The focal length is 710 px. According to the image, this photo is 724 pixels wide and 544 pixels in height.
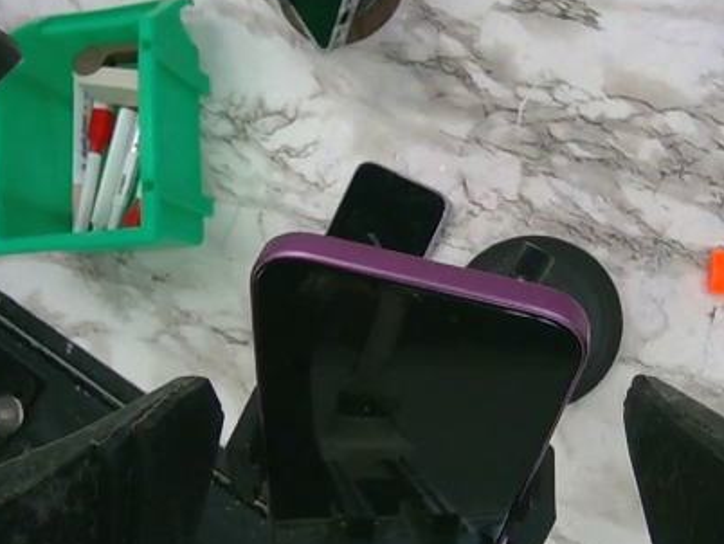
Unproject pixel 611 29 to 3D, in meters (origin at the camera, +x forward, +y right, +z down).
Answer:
(0.455, 0.165, -0.160)

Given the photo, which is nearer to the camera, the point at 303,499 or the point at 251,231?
the point at 303,499

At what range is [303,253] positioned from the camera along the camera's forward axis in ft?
0.45

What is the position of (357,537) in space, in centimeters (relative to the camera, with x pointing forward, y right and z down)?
(20.5, -0.1, 7.8)

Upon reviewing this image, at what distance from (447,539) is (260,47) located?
0.42 m

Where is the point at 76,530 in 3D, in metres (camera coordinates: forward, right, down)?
(0.096, -0.037, 0.034)

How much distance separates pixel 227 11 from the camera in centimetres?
53.6

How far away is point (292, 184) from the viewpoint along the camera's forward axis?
50.9 centimetres

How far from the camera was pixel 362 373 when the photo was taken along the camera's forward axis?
15.6 centimetres

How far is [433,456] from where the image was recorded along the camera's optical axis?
17.1 cm

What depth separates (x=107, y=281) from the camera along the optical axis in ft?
1.78

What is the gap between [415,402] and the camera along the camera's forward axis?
0.522 feet

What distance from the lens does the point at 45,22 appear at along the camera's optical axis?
52.7 centimetres

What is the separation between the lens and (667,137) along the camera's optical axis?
438 mm

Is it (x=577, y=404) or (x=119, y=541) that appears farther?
(x=577, y=404)

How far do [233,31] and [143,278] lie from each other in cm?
19.1

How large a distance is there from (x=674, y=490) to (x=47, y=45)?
0.53 m

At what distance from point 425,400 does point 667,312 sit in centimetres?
32.3

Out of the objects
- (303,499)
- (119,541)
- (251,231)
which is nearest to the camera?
(119,541)

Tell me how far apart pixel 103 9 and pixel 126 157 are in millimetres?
103

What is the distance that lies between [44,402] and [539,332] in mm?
499

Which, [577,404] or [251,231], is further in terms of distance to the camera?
[251,231]

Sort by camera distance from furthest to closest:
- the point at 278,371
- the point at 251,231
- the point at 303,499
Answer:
the point at 251,231, the point at 303,499, the point at 278,371
